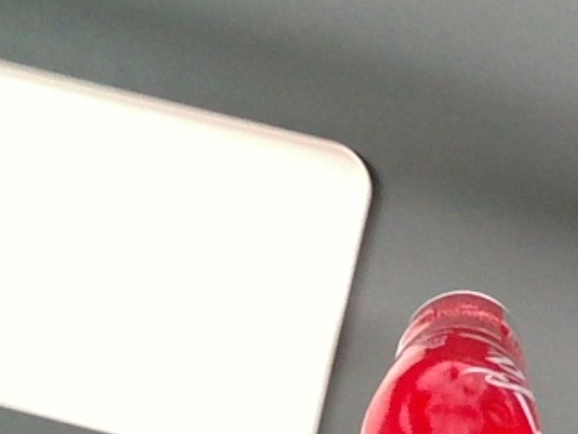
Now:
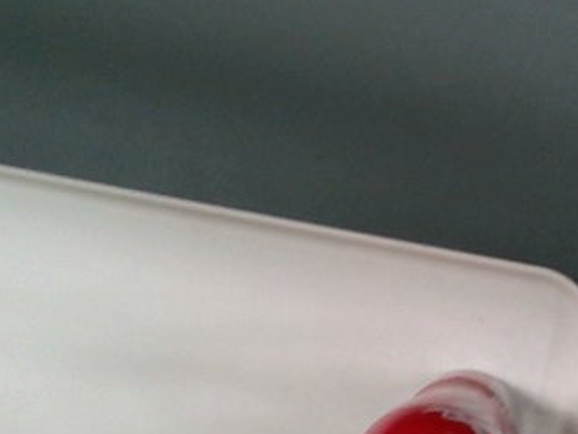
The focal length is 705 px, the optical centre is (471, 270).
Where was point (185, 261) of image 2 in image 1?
[120, 129]
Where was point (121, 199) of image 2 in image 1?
[79, 87]
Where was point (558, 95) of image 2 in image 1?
[354, 41]
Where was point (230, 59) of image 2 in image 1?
[152, 2]
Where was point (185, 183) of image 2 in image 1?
[121, 79]
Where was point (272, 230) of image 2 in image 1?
[176, 113]
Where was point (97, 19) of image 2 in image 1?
out of view
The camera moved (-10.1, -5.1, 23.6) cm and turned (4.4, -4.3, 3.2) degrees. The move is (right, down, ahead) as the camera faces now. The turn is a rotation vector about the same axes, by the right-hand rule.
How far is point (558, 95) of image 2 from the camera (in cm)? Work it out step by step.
Same point in image 1: (354, 41)
Lens distortion: small
With the camera's turn undone = (354, 41) rotated by (-4.4, 4.3, -3.2) degrees = (399, 107)
Parallax in x = 399 - 558 = -159 px
Pixels from centre = 399 - 471 = -72 px
Depth = (focal length · move right - pixels from centre · move ahead) / parallax = (705 · (-10.1) - (-72) · 23.6) / (-159) = (-7120.5 - (-1699.2)) / (-159) = -5421.3 / (-159) = 34.1 cm
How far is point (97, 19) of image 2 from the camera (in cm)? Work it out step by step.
Same point in image 1: out of view, so can't triangulate
Depth ≈ 35.7 cm
